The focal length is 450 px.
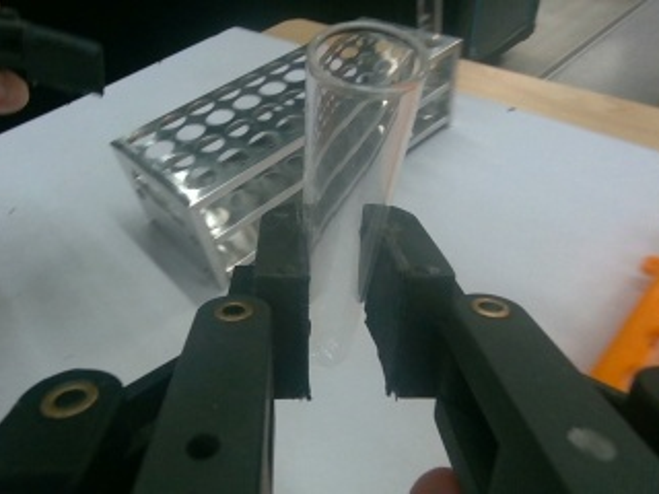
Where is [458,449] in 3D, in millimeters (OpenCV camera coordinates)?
(21, 34, 76)

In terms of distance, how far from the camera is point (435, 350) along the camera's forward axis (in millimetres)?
85

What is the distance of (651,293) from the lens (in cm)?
20.6

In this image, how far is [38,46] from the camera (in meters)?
0.20

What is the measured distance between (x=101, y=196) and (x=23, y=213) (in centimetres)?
6.7

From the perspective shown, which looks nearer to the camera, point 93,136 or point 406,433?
point 406,433

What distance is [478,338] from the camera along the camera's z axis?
0.229 ft

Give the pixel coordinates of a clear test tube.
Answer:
[357,134]

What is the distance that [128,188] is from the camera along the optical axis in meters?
0.37

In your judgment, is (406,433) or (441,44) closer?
(406,433)

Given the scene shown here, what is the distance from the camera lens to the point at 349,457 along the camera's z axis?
20.9cm

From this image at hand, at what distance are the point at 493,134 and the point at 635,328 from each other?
0.739 ft

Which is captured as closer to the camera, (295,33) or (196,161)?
(196,161)

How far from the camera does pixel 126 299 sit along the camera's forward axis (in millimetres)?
286

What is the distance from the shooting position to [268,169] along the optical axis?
28.9cm

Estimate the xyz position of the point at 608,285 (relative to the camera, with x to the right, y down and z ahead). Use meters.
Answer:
(0.161, 0.022, 0.267)

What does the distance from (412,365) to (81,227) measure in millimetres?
333

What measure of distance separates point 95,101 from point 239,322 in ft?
1.69
